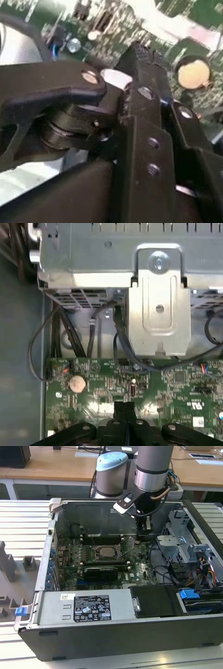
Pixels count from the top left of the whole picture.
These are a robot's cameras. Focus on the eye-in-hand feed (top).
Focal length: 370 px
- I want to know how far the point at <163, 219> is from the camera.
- Its depth is about 71 millimetres.
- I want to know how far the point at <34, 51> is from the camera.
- Its depth is about 237 millimetres.
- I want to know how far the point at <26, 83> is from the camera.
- Its depth is about 96 millimetres.
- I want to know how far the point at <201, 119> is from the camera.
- Its depth is about 250 millimetres.
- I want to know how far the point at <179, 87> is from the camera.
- Its depth is about 234 millimetres.
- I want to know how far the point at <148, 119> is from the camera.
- Its depth is about 111 millimetres.
